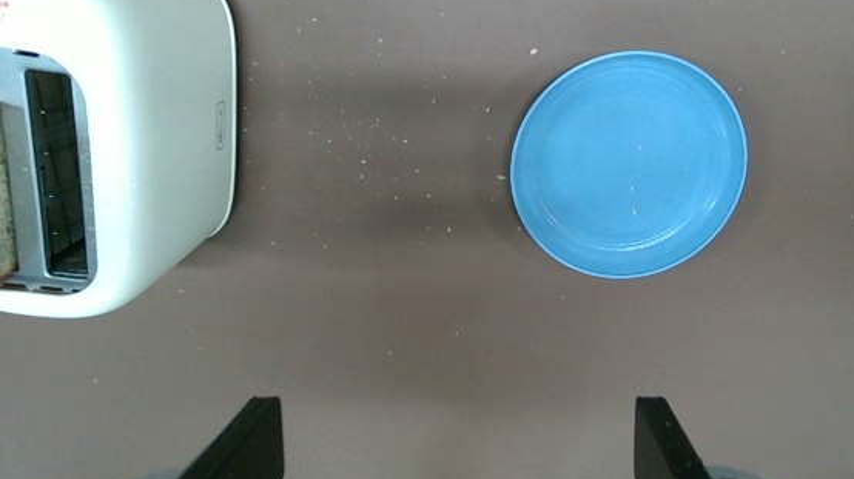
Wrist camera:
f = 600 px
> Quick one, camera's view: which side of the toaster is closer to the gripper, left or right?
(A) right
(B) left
A
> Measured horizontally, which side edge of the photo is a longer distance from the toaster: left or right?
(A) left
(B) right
B
